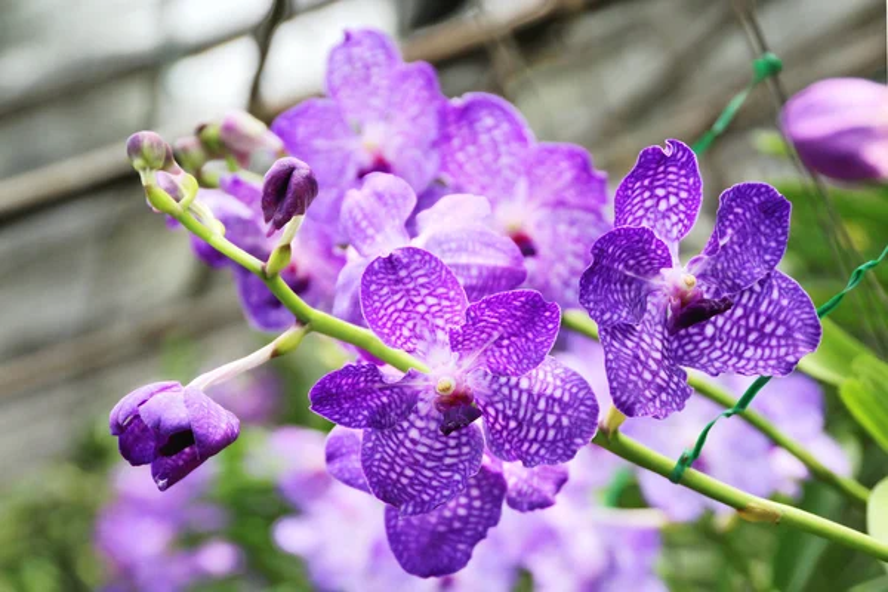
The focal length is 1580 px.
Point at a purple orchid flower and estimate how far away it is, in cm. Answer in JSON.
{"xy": [455, 384], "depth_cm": 39.5}
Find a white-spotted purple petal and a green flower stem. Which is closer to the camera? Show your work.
White-spotted purple petal: pixel (755, 332), depth ≈ 39.1 cm
Green flower stem: pixel (748, 416), depth ≈ 49.3 cm
Depths: 39.1 < 49.3
Closer: white-spotted purple petal
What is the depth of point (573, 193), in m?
0.491
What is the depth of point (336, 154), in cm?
49.9
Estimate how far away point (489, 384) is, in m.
0.400
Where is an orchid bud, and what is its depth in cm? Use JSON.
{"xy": [170, 429], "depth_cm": 38.6}
